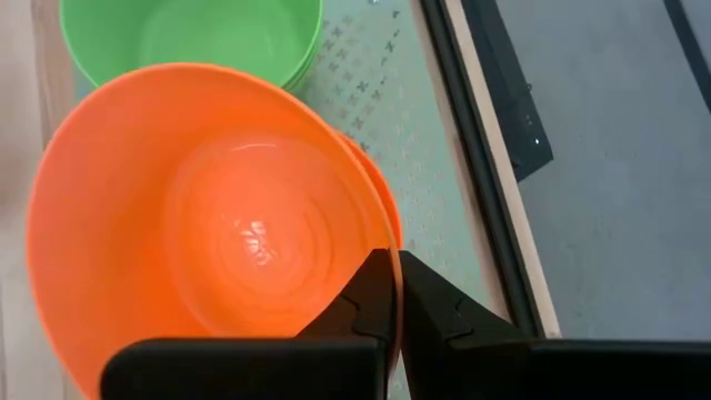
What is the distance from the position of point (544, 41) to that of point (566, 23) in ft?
0.395

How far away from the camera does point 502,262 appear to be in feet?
1.140

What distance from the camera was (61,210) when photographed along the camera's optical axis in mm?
120

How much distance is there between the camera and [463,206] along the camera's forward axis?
358 millimetres

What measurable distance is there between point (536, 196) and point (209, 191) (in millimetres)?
1259

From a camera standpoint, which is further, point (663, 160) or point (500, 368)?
point (663, 160)

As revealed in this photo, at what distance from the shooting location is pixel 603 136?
1.272 m

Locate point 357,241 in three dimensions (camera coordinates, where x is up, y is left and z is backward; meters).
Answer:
(-0.015, -0.001, -0.138)

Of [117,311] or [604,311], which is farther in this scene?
[604,311]

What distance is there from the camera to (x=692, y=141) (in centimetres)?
128.6

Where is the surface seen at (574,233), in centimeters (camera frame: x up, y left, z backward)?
(-10.6, -73.6, -120.0)

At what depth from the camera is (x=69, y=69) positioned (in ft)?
1.176

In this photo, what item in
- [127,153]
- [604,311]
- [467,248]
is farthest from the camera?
[604,311]

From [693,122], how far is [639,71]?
265mm

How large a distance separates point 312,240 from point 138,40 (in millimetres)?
169

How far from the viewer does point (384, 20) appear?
39.0 centimetres

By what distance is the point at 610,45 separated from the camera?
133.9 cm

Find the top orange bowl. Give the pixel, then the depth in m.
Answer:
(211, 211), 0.147 m
